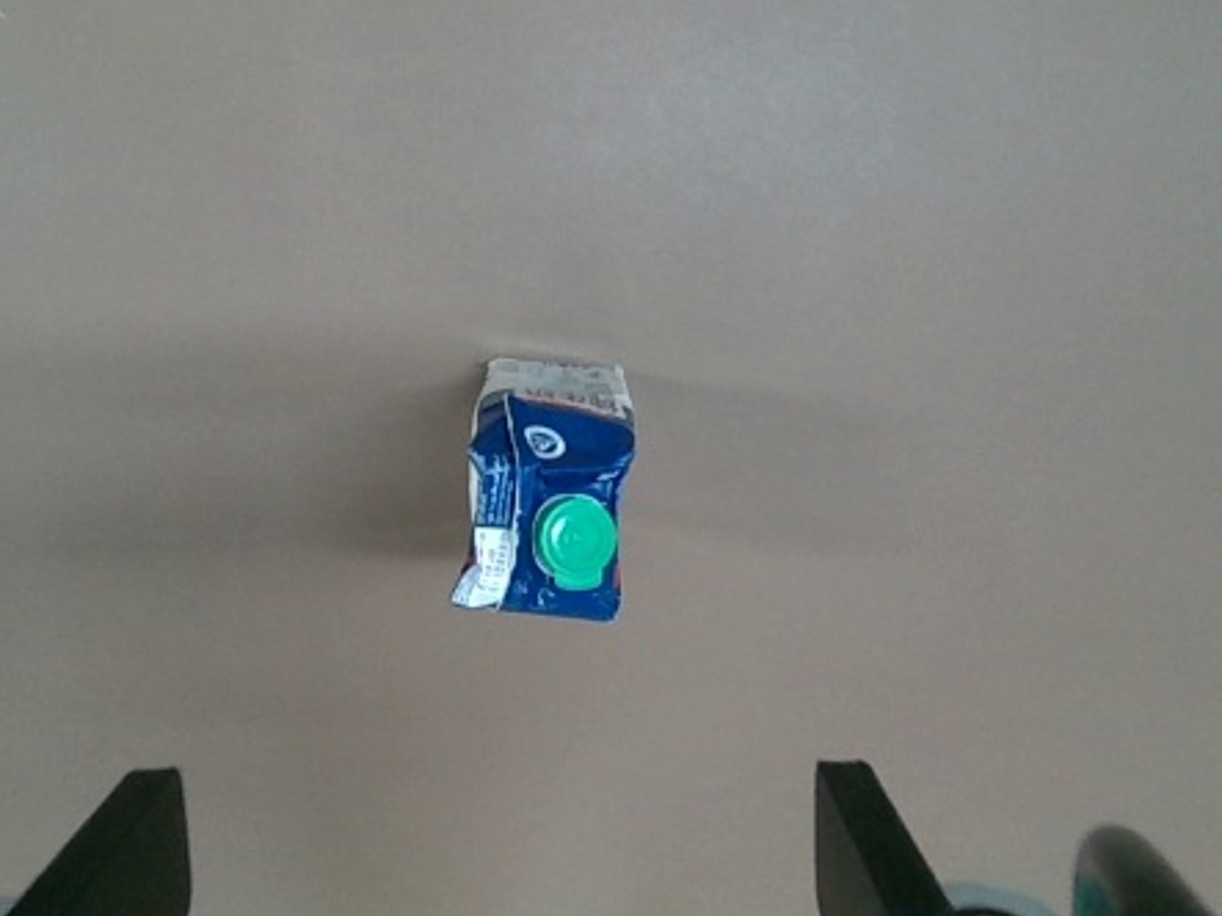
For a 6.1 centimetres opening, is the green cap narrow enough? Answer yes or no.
yes
